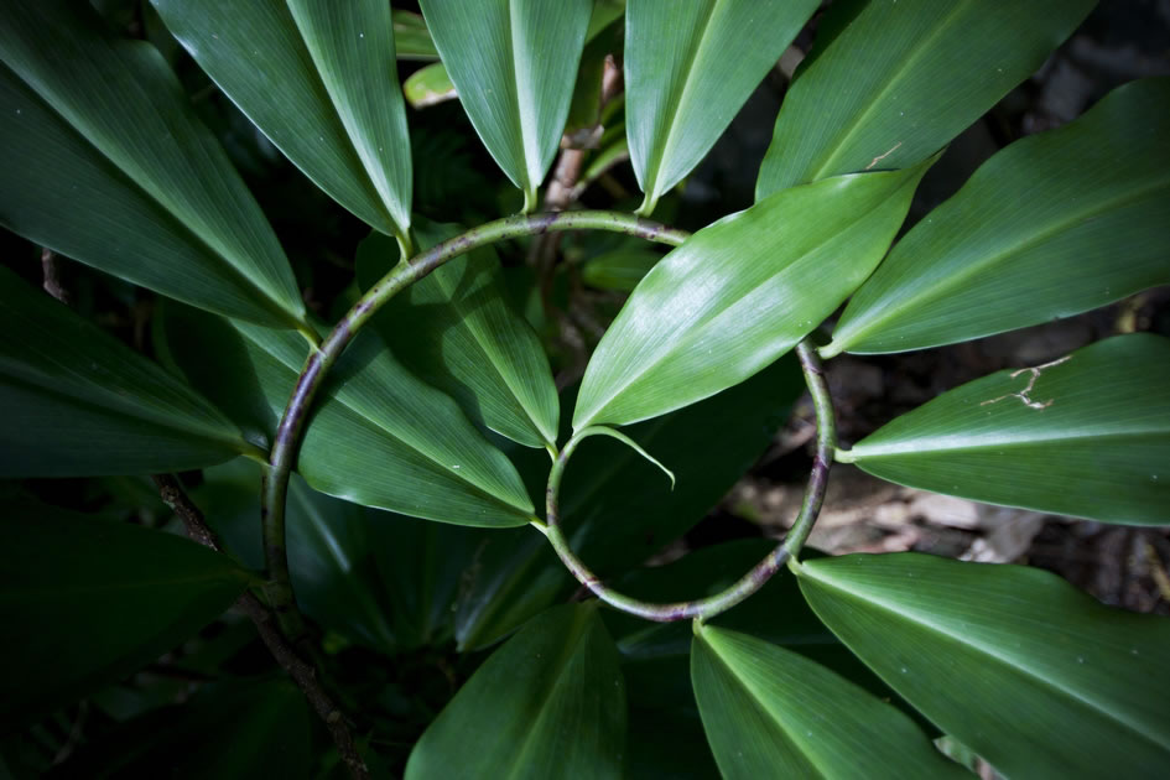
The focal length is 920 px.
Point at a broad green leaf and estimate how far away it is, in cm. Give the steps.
Position in the image: (355, 422)
Endpoints: (165, 326), (529, 511)
Size in the image = √((529 - 165)² + (511 - 326)²) = 408 px
Real size ≈ 20.0 cm
Depth = focal length × real size / size in the image = 920 × 20.0 / 408 = 45.1 cm
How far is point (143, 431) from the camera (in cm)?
41.4
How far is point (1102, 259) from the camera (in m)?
0.413
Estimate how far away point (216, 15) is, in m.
0.413
